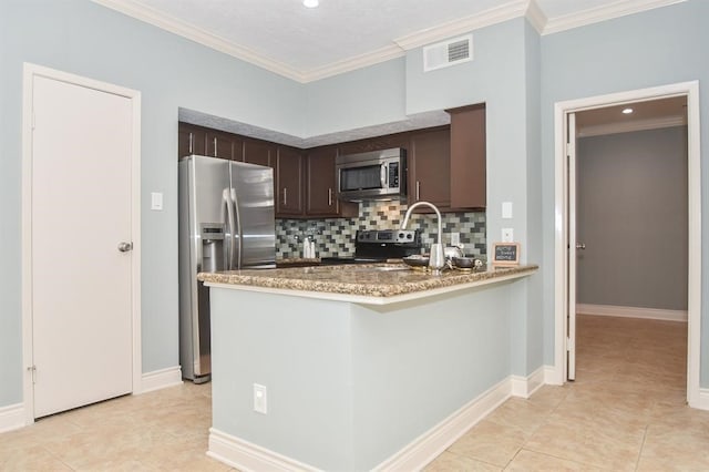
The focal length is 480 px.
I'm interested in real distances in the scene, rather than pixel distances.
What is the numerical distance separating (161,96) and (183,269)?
4.22ft

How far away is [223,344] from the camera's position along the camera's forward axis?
7.79 feet

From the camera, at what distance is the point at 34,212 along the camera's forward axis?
111 inches

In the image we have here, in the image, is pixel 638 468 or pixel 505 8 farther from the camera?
pixel 505 8

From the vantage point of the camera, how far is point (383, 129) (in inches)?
177

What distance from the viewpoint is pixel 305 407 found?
2035 millimetres

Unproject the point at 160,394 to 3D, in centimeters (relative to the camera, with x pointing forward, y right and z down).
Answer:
(331, -134, 109)

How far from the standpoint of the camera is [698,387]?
3.06 meters

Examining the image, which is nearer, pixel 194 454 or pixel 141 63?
pixel 194 454

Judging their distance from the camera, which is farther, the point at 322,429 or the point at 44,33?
the point at 44,33

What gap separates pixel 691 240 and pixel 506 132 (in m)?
1.37

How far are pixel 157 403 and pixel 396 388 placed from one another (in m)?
1.80

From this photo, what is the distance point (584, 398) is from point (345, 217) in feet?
9.47

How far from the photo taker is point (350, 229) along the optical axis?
534 centimetres

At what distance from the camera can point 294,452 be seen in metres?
2.07

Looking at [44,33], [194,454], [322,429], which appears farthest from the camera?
[44,33]

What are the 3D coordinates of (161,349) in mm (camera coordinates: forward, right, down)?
(3488, -1402, 823)

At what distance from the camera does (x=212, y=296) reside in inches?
96.3

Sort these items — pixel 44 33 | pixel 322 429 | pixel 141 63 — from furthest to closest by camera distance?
pixel 141 63 > pixel 44 33 > pixel 322 429

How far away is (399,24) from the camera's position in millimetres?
3656

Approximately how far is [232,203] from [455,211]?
192 centimetres

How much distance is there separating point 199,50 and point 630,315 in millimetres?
6228

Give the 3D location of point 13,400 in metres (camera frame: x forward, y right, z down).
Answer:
(2.72, -1.93, 0.93)
